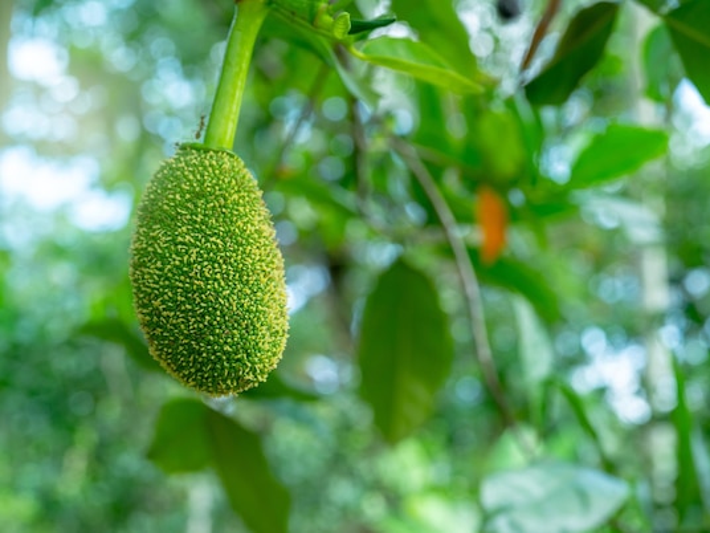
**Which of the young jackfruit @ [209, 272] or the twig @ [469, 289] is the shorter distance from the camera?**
the young jackfruit

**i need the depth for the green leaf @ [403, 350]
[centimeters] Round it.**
118 cm

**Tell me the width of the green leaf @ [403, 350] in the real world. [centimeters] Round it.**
8 cm

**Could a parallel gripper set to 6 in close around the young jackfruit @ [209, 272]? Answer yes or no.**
yes

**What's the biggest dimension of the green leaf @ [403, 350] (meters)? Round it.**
0.15 m

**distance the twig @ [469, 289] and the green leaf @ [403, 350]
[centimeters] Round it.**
13 cm

